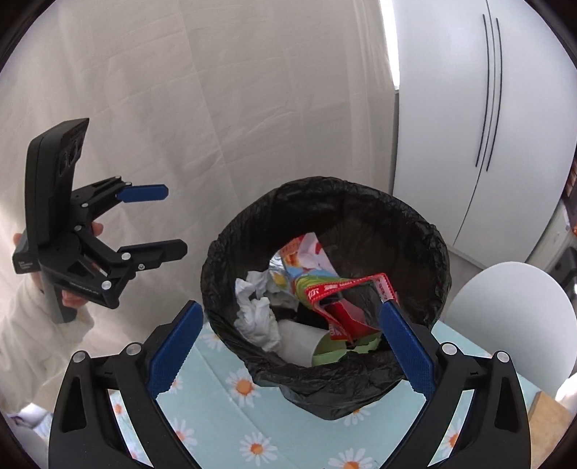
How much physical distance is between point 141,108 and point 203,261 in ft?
1.321

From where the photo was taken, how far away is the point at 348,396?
11.2cm

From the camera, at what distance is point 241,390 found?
27.0 centimetres

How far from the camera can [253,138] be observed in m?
0.507

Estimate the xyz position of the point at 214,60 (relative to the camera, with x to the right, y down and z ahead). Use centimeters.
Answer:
(-15.6, -36.9, 34.8)

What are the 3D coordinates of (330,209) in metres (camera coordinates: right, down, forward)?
(0.059, -0.035, 0.306)

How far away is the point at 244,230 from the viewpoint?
26.9 centimetres

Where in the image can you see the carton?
(347, 318)

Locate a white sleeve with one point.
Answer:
(20, 325)

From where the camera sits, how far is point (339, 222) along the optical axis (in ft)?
1.047

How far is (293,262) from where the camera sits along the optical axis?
0.278 meters

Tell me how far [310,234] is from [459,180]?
3.552 ft

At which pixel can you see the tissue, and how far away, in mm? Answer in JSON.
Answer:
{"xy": [253, 315], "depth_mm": 222}

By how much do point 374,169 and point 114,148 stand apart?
3.379 ft

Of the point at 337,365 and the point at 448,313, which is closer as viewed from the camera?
the point at 337,365

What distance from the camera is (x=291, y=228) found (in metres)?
0.320

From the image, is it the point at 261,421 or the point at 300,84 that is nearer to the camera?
the point at 261,421

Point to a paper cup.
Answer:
[304, 340]

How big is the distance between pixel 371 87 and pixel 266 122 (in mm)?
541

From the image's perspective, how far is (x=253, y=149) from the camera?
1.705 ft

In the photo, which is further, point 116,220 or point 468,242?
point 468,242
